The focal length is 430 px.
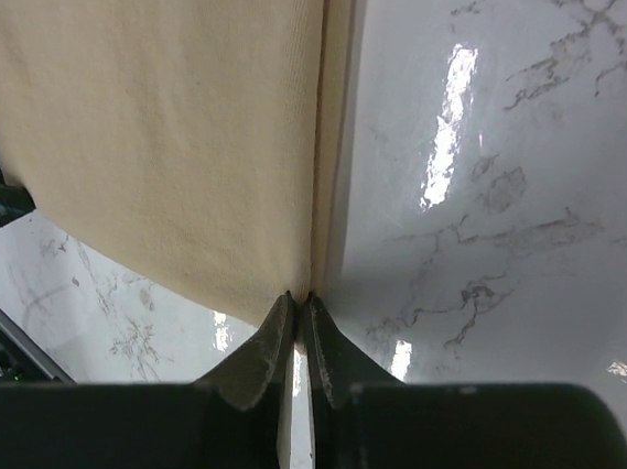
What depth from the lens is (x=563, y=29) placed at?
83mm

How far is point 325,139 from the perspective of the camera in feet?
0.396

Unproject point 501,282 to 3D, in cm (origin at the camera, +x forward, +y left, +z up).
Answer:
(10.7, -4.7, -1.2)

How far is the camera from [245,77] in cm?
12.3

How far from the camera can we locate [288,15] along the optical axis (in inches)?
4.23

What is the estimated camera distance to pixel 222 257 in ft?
0.523

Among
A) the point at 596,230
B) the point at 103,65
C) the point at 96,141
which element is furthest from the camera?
the point at 96,141

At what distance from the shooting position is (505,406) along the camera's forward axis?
0.033 meters

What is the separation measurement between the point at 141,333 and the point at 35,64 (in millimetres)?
150

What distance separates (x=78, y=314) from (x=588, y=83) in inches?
13.14

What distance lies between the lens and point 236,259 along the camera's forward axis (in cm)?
15.5

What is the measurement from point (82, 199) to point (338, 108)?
14.8cm

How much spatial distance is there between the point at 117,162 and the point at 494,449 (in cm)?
18.1

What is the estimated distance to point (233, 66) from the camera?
0.408ft

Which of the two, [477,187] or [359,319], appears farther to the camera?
[359,319]

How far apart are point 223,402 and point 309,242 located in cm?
9.8

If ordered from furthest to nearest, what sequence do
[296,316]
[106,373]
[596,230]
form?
[106,373] → [296,316] → [596,230]

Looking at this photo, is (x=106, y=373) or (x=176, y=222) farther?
(x=106, y=373)

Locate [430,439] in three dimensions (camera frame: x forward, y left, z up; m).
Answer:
(0.031, -0.009, -0.015)

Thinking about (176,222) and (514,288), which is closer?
(514,288)

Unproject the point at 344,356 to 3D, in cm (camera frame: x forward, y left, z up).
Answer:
(9.2, -0.7, -2.6)

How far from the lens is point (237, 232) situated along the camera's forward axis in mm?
150

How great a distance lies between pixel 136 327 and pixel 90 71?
150mm
